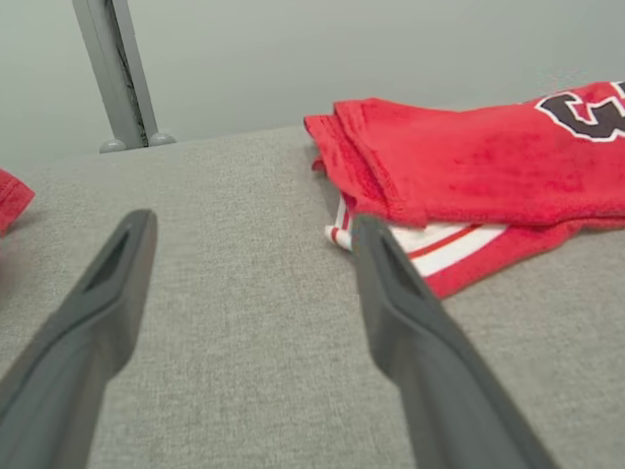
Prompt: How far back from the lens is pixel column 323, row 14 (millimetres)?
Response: Approx. 609 millimetres

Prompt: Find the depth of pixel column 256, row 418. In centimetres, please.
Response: Approx. 19.1 centimetres

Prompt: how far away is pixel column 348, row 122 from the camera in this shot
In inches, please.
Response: Approx. 12.9 inches

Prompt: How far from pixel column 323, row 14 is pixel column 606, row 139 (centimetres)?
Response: Approx. 40.9 centimetres

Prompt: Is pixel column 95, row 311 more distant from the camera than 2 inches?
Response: Yes

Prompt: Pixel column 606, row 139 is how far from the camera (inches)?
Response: Approx. 12.0 inches

